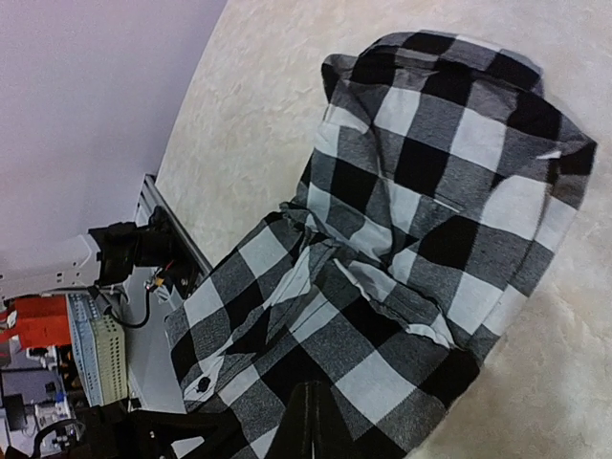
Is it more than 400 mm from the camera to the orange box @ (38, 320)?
yes

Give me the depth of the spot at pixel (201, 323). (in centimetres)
26.3 cm

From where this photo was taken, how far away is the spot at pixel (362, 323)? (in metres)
0.231 m

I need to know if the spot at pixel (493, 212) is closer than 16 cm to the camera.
no

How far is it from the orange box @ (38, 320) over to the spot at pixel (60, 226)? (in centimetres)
39.3 cm

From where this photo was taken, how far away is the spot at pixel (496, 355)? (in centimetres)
20.3 cm

